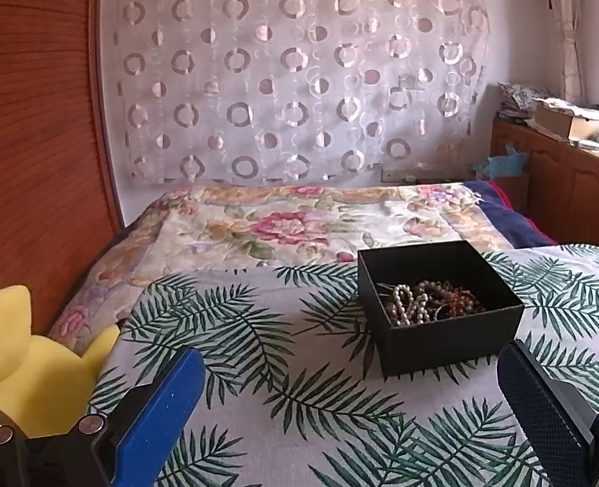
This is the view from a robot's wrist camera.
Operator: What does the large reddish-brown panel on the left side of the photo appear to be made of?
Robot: The panel appears to be made of wood.
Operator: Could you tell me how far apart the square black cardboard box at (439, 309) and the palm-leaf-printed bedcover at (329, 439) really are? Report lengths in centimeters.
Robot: 16.2
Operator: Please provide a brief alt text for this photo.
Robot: A robotic gripper faces a black box of beaded strands resting on leaf-patterned fabric in a bedroom.
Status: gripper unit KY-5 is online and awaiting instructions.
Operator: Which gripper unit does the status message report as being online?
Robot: The status message reports that gripper unit KY-5 is online.
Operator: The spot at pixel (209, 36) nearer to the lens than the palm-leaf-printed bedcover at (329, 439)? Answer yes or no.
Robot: No.
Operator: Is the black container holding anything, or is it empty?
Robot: Holding strings of beads
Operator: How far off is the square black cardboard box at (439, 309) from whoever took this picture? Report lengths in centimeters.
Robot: 32.3
